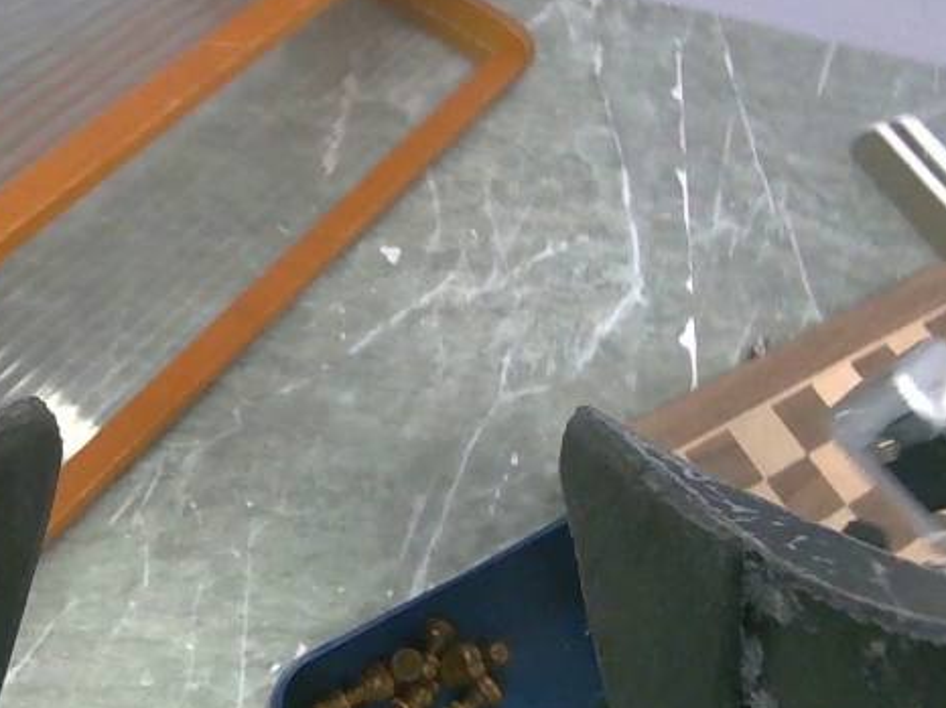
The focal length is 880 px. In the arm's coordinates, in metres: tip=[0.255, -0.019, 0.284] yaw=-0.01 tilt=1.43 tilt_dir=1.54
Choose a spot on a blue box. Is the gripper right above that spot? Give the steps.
Blue box: at (514, 599)
Where the gripper would land: (237, 677)
Gap right in the image ≈ 0.128 m
Gap up in the image ≈ 0.037 m
Image right, in the arm's axes = (cos(yaw), sin(yaw)) = (cos(-0.01), sin(-0.01)) = (1.000, -0.010)
Image up, in the arm's axes = (-sin(yaw), cos(yaw)) = (0.010, 1.000)
Move = gap right · image right + gap up · image up = 0.128 · (1.000, -0.010) + 0.037 · (0.010, 1.000) = (0.128, 0.036) m
Goal = tip + move = (0.255, -0.019) + (0.128, 0.036) = (0.383, 0.017) m
Length of the move = √(0.128² + 0.036²) = 0.133 m
Lined up (within 0.02 m)? 0.133 ≥ 0.02, so no
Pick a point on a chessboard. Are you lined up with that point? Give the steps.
Chessboard: at (748, 427)
Where the gripper would land: (237, 677)
Gap right in the image ≈ 0.253 m
Gap up in the image ≈ 0.123 m
Image right, in the arm's axes = (cos(yaw), sin(yaw)) = (cos(-0.01), sin(-0.01)) = (1.000, -0.010)
Image up, in the arm's axes = (-sin(yaw), cos(yaw)) = (0.010, 1.000)
Move = gap right · image right + gap up · image up = 0.253 · (1.000, -0.010) + 0.123 · (0.010, 1.000) = (0.254, 0.120) m
Goal = tip + move = (0.255, -0.019) + (0.254, 0.120) = (0.509, 0.101) m
Length of the move = √(0.254² + 0.120²) = 0.281 m
Lined up (within 0.02 m)? 0.281 ≥ 0.02, so no
